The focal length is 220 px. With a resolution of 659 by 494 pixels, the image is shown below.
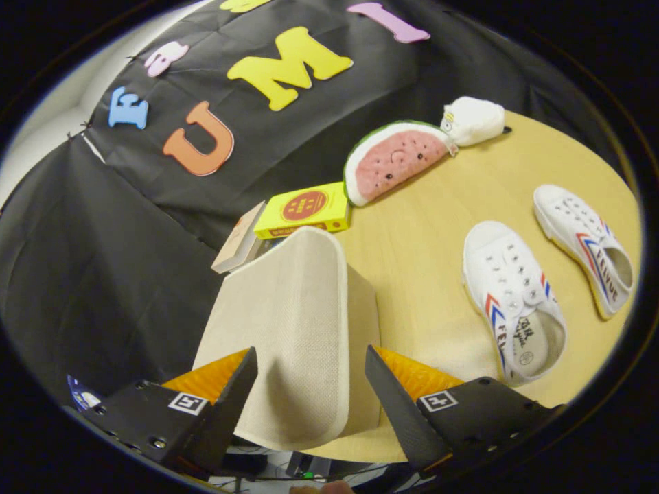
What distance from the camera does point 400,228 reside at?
43.1cm

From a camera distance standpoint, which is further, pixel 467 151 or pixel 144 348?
pixel 144 348

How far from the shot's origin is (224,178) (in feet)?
2.75

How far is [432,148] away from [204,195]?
0.95 metres

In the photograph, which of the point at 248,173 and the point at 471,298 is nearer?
the point at 471,298

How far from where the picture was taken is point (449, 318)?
0.25m

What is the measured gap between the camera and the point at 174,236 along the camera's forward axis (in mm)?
918

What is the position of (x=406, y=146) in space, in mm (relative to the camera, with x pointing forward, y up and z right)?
(439, 265, 181)

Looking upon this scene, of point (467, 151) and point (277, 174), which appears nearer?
point (467, 151)

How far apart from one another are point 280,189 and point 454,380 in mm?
898

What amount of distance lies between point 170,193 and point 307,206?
796 mm

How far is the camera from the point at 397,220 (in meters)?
0.45

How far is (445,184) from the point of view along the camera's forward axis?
16.68 inches

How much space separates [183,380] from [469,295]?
0.32 m

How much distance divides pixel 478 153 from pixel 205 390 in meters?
0.65

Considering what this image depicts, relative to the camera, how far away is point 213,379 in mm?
86

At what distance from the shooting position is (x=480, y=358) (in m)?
0.18

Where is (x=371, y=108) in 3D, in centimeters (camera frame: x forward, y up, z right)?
(59.6, 53.6, 15.1)

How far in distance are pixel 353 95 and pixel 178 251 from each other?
1.09 m

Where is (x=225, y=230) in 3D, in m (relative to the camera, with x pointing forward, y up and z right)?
(1.030, 0.100, -0.523)

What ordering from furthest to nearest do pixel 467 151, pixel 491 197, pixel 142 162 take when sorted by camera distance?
1. pixel 142 162
2. pixel 467 151
3. pixel 491 197

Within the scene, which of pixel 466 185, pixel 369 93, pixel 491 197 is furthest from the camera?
pixel 369 93

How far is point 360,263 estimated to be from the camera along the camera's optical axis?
43.5 cm
